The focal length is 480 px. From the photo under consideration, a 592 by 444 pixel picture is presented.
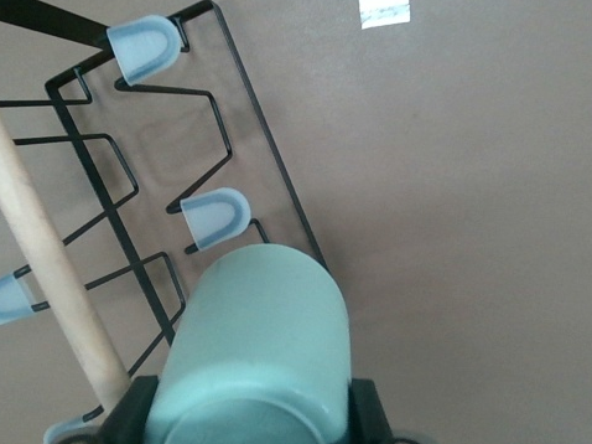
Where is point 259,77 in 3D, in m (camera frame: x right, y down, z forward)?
(-0.024, -0.095, 0.316)

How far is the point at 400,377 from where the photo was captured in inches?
13.78

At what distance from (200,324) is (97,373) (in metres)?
0.041

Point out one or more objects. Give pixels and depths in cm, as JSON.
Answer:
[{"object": "cup", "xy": [249, 392], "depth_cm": 11.6}, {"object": "wooden rod handle", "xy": [8, 194], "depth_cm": 14.9}, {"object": "grey-tipped peg", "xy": [214, 215], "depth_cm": 17.9}]

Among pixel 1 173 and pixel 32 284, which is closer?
pixel 1 173

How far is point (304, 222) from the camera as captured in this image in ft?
1.085

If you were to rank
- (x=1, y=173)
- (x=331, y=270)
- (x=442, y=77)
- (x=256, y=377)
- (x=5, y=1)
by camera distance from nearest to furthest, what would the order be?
(x=256, y=377), (x=1, y=173), (x=5, y=1), (x=442, y=77), (x=331, y=270)

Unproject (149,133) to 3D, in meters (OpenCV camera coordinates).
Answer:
(-0.102, -0.062, 0.332)

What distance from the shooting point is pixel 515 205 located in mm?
314

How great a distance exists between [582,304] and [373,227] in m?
0.150

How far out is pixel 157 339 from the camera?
1.194 feet

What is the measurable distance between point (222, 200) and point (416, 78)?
18.3 centimetres

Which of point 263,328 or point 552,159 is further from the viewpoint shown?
point 552,159

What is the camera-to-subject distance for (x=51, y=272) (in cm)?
15.2

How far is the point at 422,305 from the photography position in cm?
33.6

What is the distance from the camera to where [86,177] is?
1.133ft

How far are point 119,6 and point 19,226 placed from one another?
0.222m

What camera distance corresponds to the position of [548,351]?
0.333 m
